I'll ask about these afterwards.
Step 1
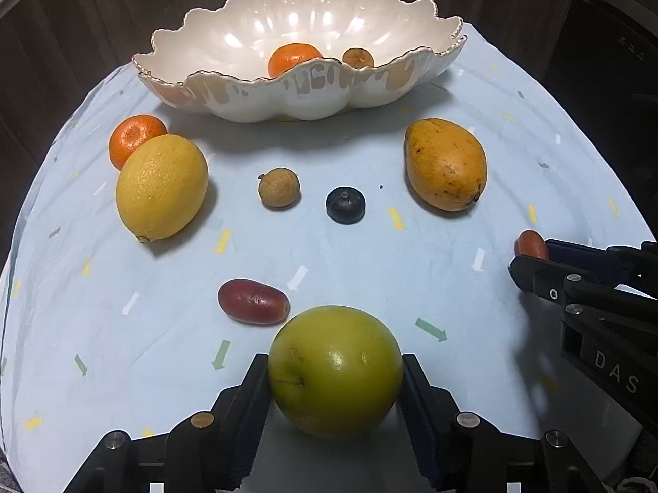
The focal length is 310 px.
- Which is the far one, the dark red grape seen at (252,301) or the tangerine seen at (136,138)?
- the tangerine
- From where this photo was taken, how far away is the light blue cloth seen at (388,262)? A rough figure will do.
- 156 mm
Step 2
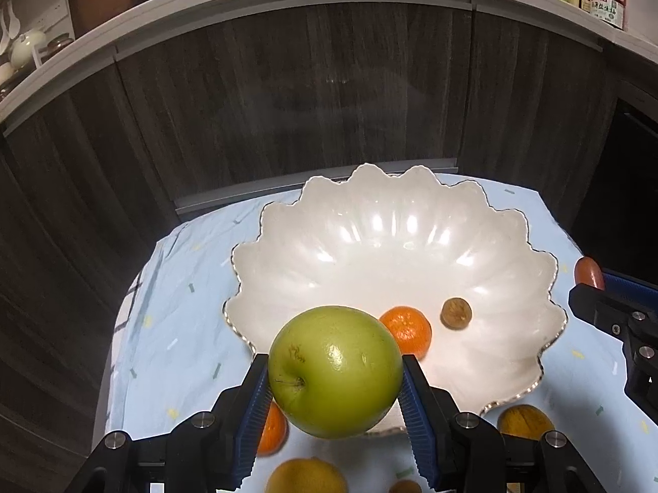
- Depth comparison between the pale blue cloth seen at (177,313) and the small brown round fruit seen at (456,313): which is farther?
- the pale blue cloth
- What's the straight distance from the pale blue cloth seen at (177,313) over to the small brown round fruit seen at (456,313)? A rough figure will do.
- 279 mm
